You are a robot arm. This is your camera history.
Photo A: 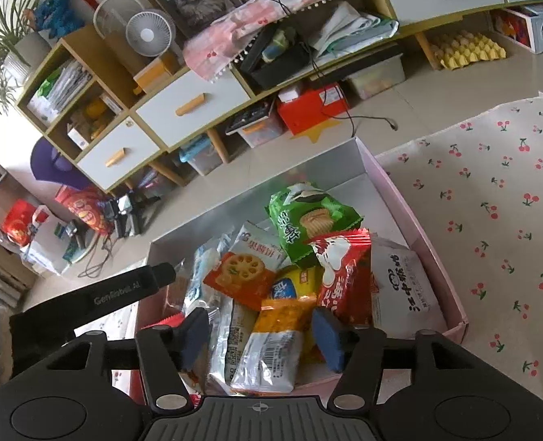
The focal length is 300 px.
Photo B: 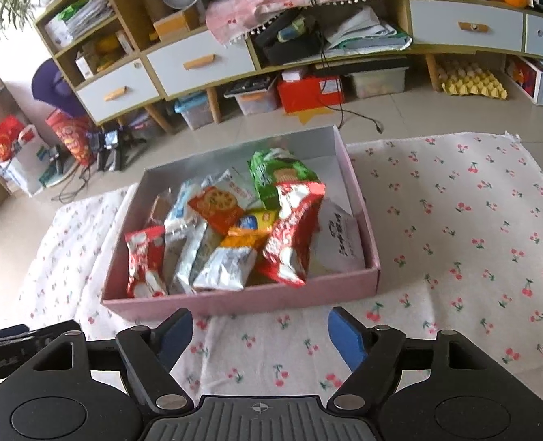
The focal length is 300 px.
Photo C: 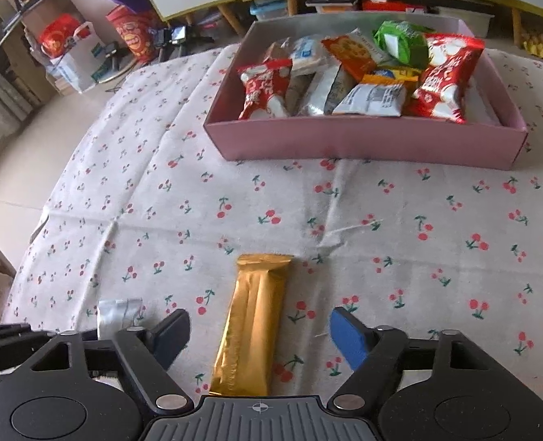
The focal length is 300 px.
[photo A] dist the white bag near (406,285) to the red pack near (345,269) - 5.1cm
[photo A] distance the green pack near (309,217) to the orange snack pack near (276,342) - 8.7cm
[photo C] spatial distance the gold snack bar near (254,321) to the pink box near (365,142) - 14.5cm
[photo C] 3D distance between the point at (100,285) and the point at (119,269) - 2.6cm
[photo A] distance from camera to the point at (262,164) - 103.3cm
